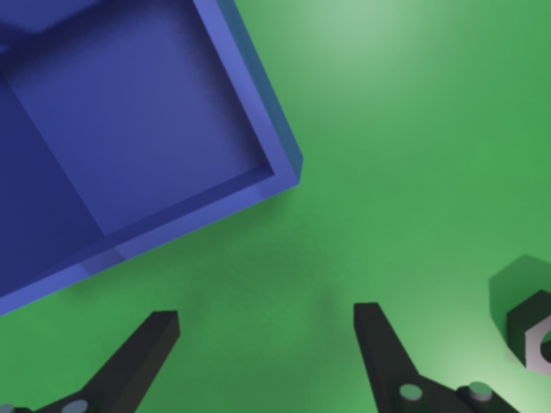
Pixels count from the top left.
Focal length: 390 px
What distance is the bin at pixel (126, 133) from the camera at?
7.2 inches
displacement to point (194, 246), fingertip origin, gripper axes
Left 1.7 inches, up 0.2 inches, forward 2.9 inches
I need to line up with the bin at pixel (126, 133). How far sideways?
Left 2.7 inches
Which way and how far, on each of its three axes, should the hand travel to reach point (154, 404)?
Left 3.0 inches, down 3.7 inches, forward 3.1 inches
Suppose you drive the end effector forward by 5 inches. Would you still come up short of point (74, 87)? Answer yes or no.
No
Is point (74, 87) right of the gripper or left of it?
Left
